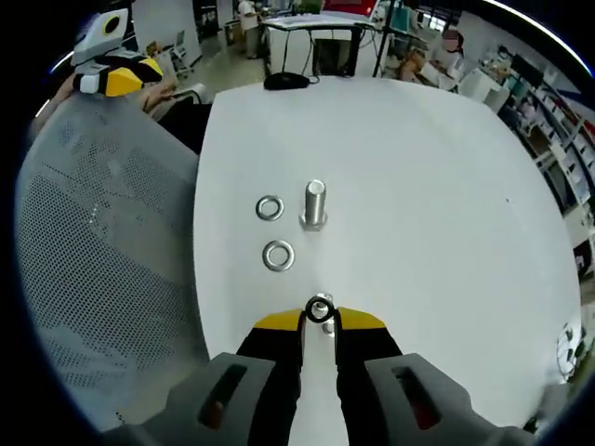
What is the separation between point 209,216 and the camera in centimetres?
23.9

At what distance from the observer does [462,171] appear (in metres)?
0.303

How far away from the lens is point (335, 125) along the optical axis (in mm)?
329

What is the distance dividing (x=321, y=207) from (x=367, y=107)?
1.033 ft

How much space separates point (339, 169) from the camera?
0.280 meters

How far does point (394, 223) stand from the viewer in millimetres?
244

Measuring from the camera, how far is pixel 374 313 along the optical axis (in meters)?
0.194

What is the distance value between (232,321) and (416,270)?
0.225 metres

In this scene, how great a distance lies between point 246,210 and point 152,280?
15.5 cm

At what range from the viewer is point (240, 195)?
0.255 meters

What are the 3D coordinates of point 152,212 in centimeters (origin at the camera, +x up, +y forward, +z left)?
(1.5, 19.9, 21.1)

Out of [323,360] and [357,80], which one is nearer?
[323,360]

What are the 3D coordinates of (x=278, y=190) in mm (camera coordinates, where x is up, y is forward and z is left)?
(45, 260, 45)

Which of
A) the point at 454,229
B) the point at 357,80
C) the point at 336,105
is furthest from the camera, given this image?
the point at 357,80

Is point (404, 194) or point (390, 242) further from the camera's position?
point (404, 194)

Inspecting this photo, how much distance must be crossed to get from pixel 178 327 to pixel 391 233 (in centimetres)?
29.6

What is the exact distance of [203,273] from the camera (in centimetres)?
20.6

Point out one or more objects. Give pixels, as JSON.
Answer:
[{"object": "dark washer", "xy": [320, 310]}]
